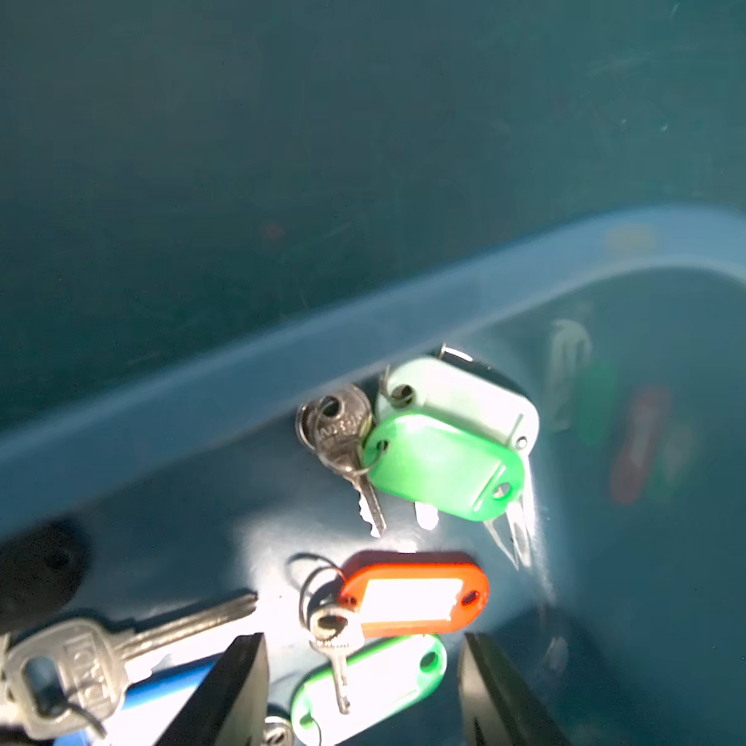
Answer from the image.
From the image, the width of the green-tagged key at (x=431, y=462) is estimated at 2.0 cm.
